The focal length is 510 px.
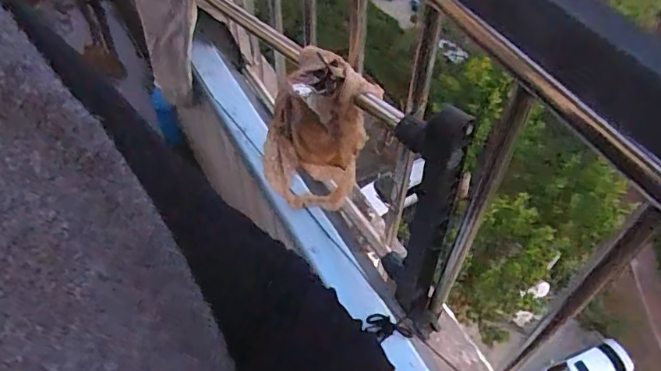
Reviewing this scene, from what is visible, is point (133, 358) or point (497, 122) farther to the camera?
point (497, 122)

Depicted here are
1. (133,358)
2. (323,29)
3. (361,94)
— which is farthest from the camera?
(323,29)

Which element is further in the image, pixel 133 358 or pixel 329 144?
pixel 329 144

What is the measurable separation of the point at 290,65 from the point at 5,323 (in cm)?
60.0

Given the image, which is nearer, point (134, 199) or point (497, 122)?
point (134, 199)

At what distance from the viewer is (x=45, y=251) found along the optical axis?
197 millimetres

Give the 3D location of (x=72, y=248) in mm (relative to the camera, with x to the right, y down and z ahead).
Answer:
(-102, 25, 205)

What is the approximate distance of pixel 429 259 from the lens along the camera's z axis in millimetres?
740

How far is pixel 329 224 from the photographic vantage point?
838 mm

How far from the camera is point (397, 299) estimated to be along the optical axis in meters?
0.805

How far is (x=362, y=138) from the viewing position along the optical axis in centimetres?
72.5

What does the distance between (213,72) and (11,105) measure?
903 millimetres

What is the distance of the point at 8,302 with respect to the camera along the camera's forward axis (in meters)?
0.186

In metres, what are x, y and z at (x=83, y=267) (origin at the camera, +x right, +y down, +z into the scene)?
(-0.100, 0.033, 0.208)

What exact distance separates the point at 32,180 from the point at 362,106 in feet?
1.610

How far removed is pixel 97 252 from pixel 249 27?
2.087 feet

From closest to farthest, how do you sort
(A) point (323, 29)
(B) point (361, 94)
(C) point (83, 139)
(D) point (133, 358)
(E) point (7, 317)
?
(E) point (7, 317), (C) point (83, 139), (D) point (133, 358), (B) point (361, 94), (A) point (323, 29)

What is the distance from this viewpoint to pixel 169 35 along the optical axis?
1006mm

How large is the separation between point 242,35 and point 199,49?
4.24 inches

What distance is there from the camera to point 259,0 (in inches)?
43.05

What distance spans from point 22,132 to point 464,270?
2.039ft

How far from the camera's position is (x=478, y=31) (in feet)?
1.498

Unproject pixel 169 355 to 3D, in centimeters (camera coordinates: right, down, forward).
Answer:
(-8.2, 8.7, 26.3)
